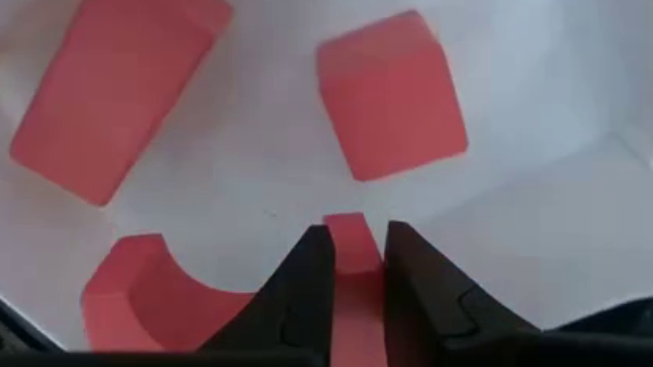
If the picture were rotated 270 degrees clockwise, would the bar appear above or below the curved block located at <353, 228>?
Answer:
below
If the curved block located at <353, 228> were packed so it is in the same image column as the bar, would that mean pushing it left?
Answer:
yes
